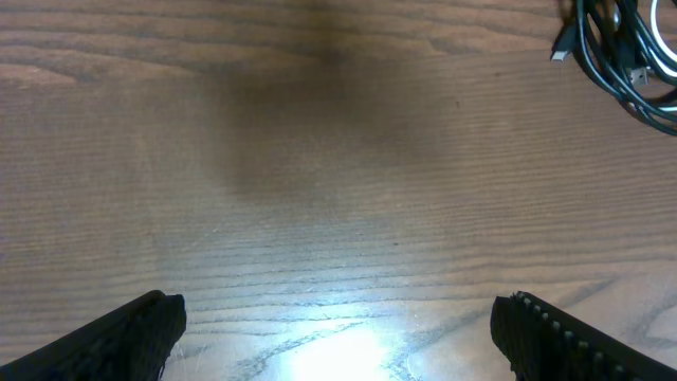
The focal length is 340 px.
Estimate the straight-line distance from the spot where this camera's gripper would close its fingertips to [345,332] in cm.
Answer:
15.6

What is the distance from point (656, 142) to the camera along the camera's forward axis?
10.46 inches

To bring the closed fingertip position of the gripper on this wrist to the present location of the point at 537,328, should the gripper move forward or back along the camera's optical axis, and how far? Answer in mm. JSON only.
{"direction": "back", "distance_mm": 21}

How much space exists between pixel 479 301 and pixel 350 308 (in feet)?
0.31

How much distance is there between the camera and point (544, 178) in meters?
0.26

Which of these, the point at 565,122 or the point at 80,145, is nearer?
the point at 80,145

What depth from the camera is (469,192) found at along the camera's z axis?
9.76 inches

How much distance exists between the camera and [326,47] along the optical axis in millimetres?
237

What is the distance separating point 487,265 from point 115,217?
25.6 centimetres

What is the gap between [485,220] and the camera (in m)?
0.25

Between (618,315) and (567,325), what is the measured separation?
259 millimetres

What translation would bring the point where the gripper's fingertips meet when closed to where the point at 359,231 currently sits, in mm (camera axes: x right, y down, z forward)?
(13, -6, 143)

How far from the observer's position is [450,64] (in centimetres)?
24.7

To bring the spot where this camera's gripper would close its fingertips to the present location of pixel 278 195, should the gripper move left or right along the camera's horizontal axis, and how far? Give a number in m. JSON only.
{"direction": "left", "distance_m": 0.041}

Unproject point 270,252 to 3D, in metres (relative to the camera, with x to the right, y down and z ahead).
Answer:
(-0.048, 0.041, 0.232)

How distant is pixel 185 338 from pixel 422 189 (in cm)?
18.9

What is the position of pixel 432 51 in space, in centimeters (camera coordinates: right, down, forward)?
(6.5, -10.0, 24.6)

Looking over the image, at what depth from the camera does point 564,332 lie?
70 millimetres

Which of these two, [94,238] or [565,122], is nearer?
[94,238]

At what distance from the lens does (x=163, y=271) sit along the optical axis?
224 millimetres

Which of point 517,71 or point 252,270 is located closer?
point 252,270

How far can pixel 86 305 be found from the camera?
218mm

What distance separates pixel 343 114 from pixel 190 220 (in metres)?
0.12

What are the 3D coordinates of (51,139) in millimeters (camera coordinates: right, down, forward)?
(-185, -33, 217)

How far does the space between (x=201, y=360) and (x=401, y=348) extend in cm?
13.6
